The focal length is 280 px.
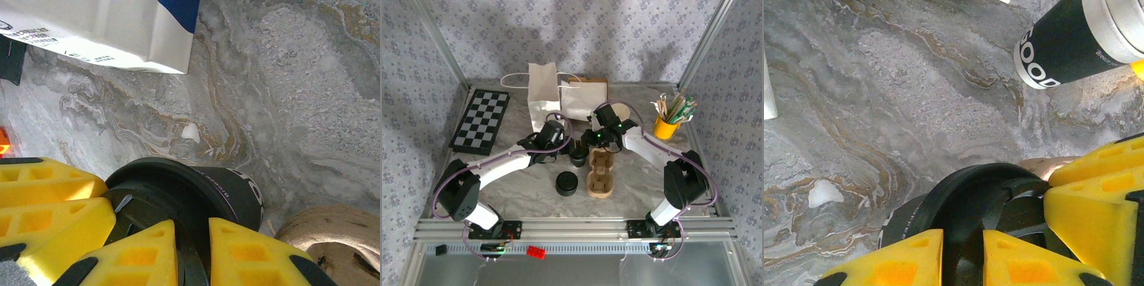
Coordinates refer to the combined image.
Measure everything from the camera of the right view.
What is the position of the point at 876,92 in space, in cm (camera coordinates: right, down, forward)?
(-6.0, -3.9, 21.4)

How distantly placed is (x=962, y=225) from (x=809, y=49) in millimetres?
176

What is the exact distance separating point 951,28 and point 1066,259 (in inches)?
9.30

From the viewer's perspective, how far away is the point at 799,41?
19.3 cm

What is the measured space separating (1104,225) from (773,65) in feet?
0.686

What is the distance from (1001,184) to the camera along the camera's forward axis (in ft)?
0.349

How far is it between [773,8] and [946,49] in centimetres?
13.3

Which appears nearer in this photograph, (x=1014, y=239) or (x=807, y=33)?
(x=1014, y=239)

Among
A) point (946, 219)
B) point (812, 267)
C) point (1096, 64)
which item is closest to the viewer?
point (946, 219)

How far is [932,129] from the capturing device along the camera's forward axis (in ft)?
0.760

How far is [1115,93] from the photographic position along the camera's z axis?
0.372 m

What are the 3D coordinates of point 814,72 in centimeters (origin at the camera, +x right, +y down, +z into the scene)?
(-9.9, -5.0, 19.5)

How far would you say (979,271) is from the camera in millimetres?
92

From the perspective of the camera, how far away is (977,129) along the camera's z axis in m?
0.253

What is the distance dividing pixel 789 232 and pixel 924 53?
16.9 centimetres

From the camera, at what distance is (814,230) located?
0.587ft

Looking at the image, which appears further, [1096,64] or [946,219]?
[1096,64]

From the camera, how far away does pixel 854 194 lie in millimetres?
194

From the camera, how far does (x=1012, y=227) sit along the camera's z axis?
0.108 m

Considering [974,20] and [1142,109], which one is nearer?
[974,20]

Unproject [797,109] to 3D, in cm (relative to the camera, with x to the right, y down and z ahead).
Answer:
(-10.6, -2.2, 18.6)

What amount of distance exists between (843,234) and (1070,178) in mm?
150

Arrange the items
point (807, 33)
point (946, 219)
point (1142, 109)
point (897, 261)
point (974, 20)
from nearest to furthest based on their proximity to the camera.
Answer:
point (897, 261)
point (946, 219)
point (807, 33)
point (974, 20)
point (1142, 109)
